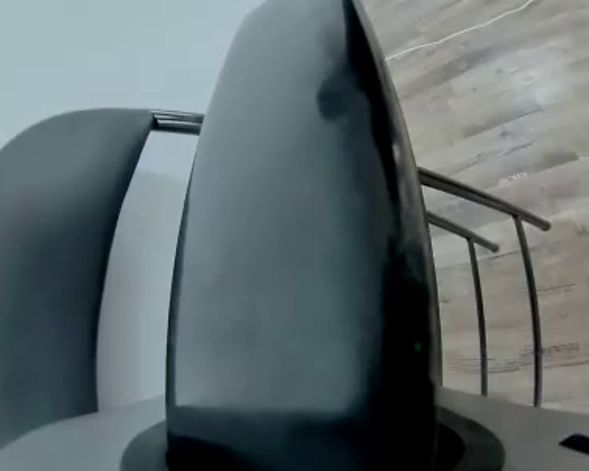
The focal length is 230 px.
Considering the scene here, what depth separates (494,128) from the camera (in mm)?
565

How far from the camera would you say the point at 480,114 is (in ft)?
1.988

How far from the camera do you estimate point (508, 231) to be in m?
0.487

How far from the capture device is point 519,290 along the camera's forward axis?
433 mm

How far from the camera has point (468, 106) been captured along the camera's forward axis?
643 mm

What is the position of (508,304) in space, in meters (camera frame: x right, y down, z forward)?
(0.543, 0.163, 0.442)

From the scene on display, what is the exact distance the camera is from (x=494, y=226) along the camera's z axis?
516mm

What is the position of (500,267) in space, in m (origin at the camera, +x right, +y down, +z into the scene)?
(0.538, 0.070, 0.481)

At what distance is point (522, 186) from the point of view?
18.98 inches

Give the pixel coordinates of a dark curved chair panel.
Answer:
(282, 258)

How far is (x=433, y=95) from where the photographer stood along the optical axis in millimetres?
753
